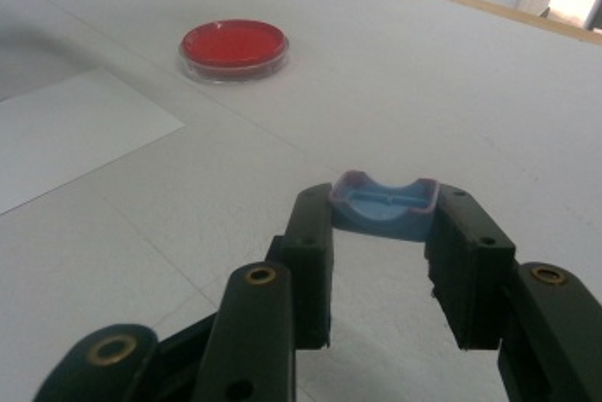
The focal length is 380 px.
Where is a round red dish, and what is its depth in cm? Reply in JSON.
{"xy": [234, 49], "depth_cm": 27.4}
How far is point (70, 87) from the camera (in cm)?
25.0
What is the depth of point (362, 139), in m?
0.226
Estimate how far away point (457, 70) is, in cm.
29.5
